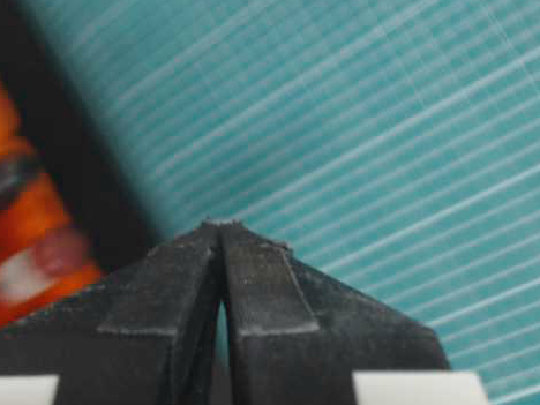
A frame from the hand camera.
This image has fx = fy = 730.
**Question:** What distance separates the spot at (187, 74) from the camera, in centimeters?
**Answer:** About 42.8 cm.

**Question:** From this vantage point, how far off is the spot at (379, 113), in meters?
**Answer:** Estimated at 0.387 m.

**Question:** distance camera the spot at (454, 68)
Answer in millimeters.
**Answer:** Approximately 370 mm.

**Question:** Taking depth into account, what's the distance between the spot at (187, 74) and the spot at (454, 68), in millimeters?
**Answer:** ~151 mm

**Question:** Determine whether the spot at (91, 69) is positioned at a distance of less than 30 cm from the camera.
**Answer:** no

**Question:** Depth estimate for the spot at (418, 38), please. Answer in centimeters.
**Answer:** The depth is 37.6 cm.

